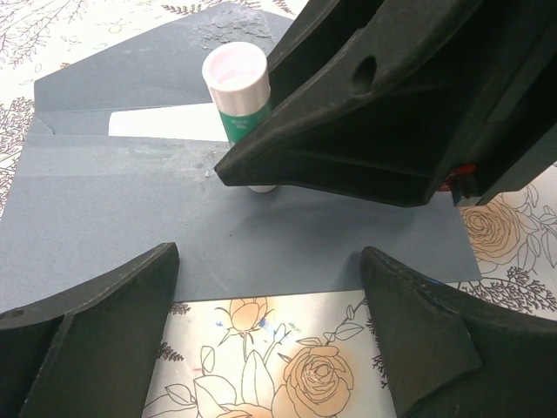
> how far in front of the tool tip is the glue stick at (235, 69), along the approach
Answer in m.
0.020 meters.
